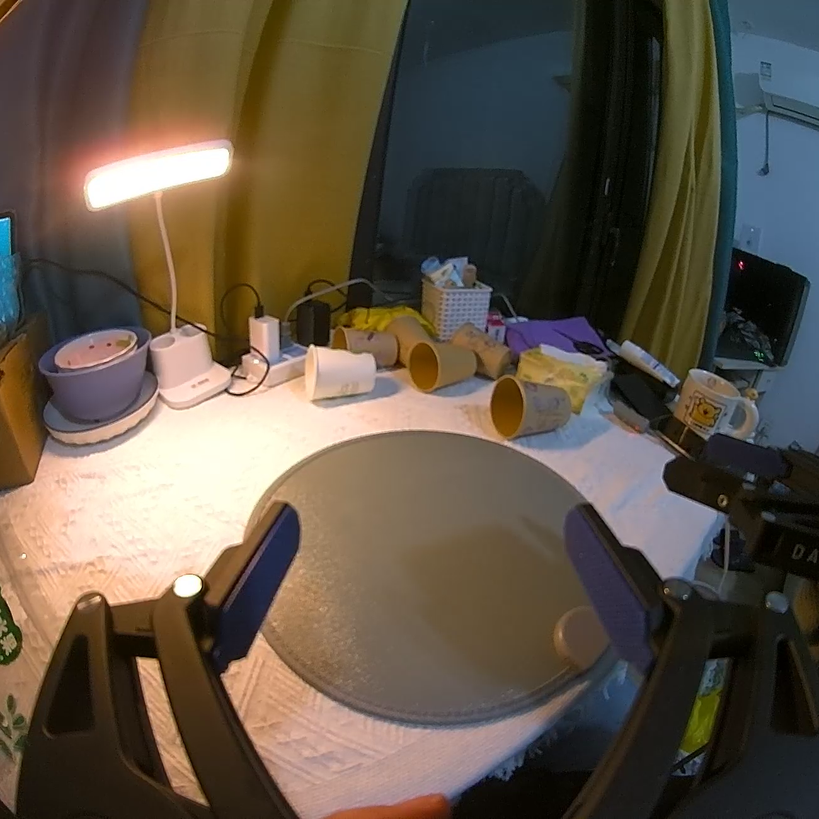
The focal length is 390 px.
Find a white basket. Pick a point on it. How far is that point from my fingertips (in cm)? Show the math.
Where the fingertips would meet: at (429, 508), depth: about 13.1 cm
White basket: at (447, 308), depth: about 63.1 cm
Forward = object depth - fingertip depth = 63.1 - 13.1 = 50.0 cm
Right of the fingertips: about 3.0 cm
Down from the fingertips: about -20.1 cm
Total distance = sqrt(forward^2 + right^2 + down^2) = sqrt(50.0^2 + 3.0^2 + (-20.1)^2) = 54.0 cm
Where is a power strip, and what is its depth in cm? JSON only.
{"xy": [290, 368], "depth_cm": 52.1}
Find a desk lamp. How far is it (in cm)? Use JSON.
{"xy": [188, 373], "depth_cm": 45.2}
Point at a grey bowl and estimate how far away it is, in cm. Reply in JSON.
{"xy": [97, 394], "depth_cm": 31.6}
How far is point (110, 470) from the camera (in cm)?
29.6
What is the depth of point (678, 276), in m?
0.973
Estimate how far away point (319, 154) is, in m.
0.443
